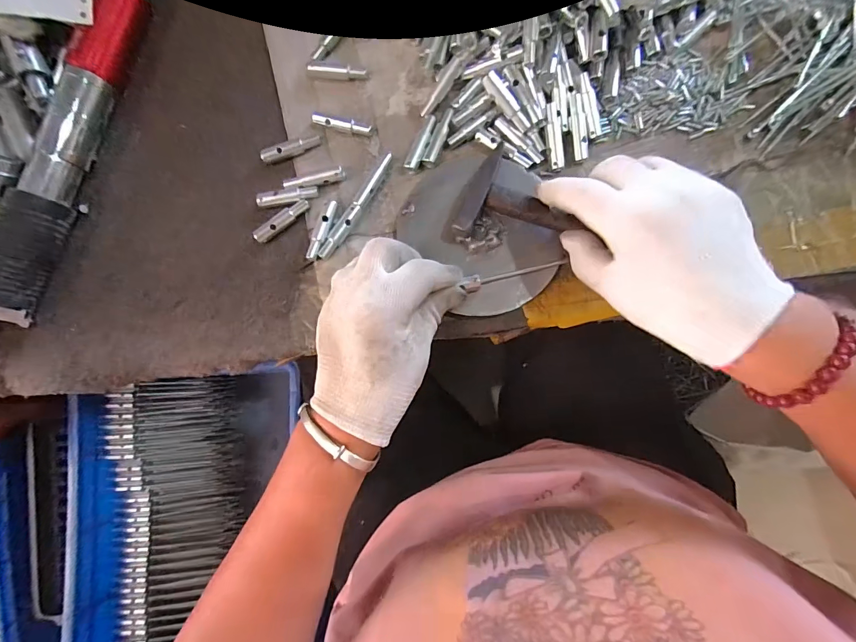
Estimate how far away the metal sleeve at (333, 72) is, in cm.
34.1
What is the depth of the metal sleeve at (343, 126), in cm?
33.2
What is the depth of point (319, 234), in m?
0.317
